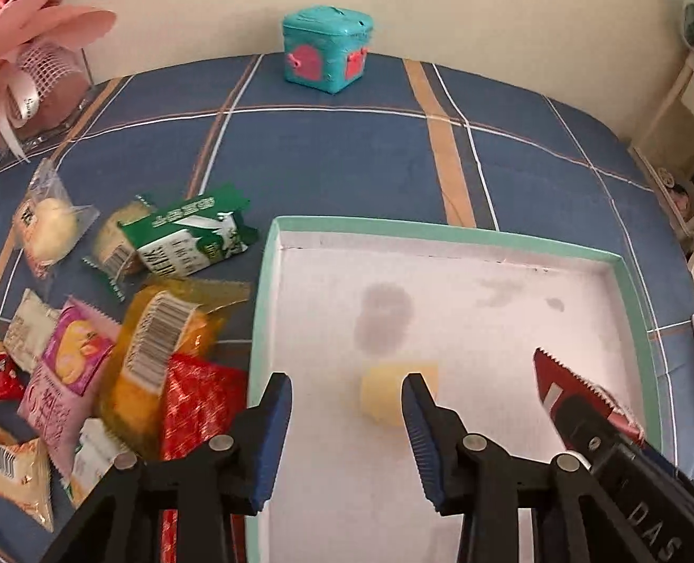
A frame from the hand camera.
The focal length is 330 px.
Q: Distance of pixel (x=155, y=358) from the lens?
A: About 5.1in.
Q: Tell me if pixel (x=368, y=521) is nearer to the camera than 13in.
A: Yep.
Q: From the camera, how far is pixel (x=588, y=368)?
A: About 7.6in.
Q: Tell me the distance from the camera to pixel (x=132, y=93).
A: About 11.9in.
Q: Work out how far pixel (x=588, y=368) is from pixel (x=414, y=224).
A: About 6.9in.
Q: How far is it from pixel (x=369, y=230) over to pixel (x=368, y=521)?
A: About 6.8in.
